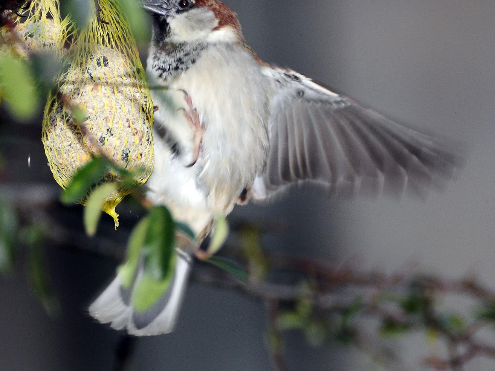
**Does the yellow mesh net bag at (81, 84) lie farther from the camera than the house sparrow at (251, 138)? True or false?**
false

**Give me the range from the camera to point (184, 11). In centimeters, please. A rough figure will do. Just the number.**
42

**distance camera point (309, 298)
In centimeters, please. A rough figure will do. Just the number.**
48

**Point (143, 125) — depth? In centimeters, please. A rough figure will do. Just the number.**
33

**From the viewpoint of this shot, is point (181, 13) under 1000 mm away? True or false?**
true

